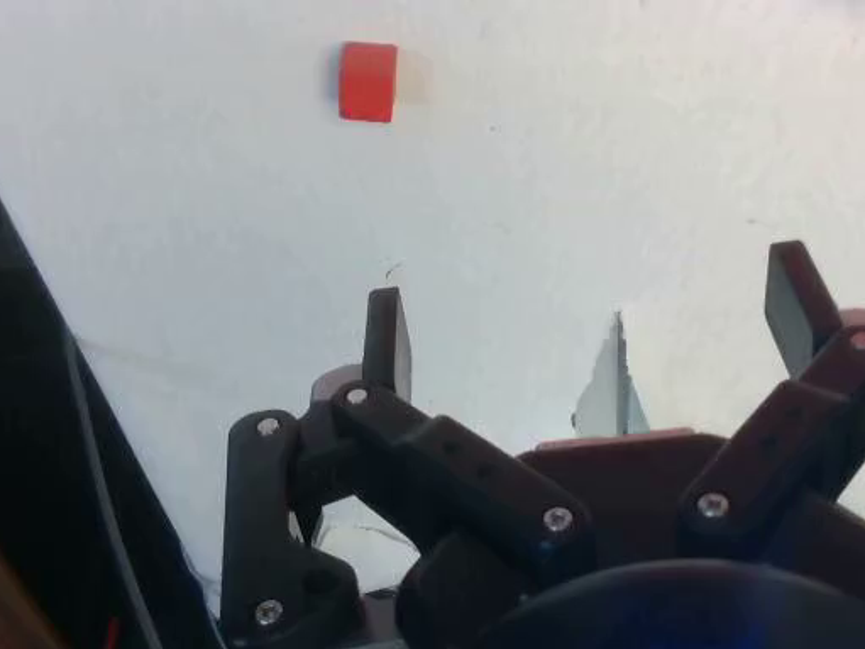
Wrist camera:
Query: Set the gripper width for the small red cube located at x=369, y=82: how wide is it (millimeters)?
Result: 31 millimeters
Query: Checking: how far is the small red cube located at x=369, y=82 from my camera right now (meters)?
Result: 0.54 meters
